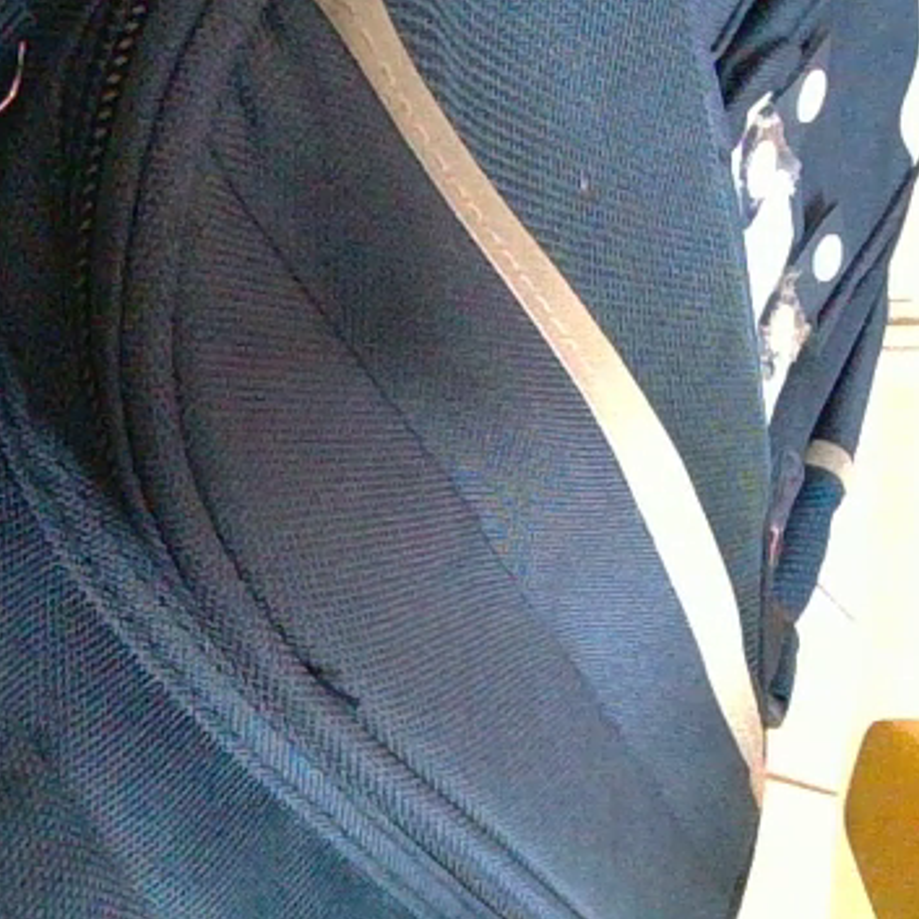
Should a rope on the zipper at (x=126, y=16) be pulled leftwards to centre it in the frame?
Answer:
no
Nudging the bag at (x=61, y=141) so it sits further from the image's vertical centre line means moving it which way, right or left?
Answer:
left
